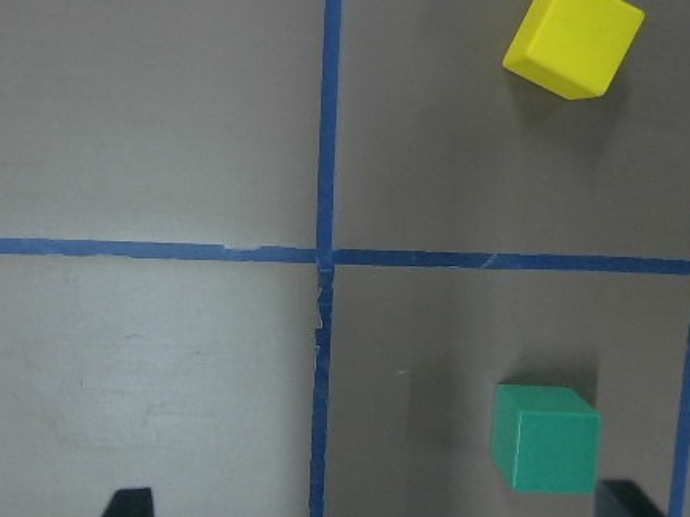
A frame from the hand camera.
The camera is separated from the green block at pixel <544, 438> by 42.9 centimeters.
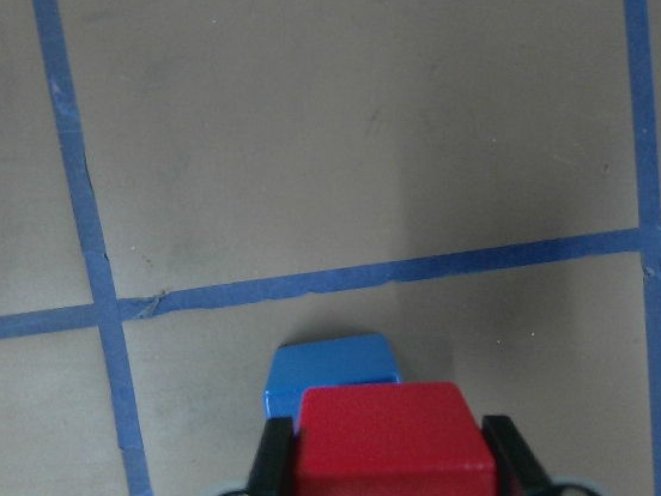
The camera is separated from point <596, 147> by 23.2 centimeters.
